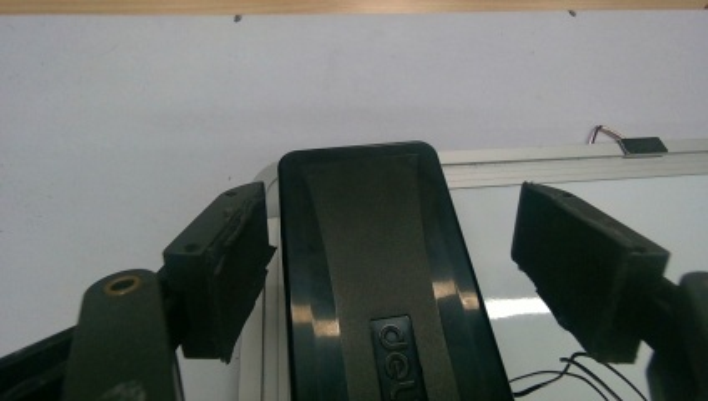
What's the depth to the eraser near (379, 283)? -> 3.6 in
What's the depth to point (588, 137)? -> 6.7 in
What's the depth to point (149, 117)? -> 6.5 in
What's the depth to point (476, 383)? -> 3.1 in
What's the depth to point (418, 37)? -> 8.0 in
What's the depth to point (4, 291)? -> 4.8 in
